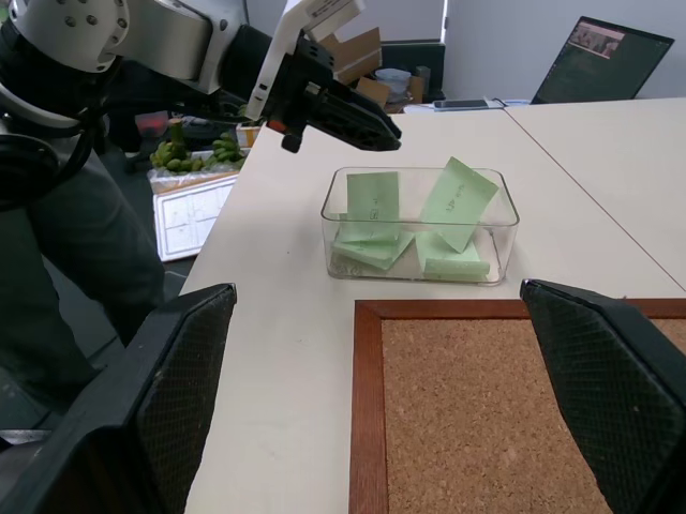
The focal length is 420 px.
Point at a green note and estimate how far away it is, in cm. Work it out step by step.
Pixel: (463, 193)
Edges: (432, 191), (479, 217)
Size in the image = √((479 − 432)² + (217 − 191)²) = 54 px
Real size ≈ 4.6 cm
Distance = focal length × real size ÷ size in the image = 420 × 4.6 ÷ 54 = 35.8 cm
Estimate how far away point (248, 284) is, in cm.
33.9
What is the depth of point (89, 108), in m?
0.284
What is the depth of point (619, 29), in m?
1.004
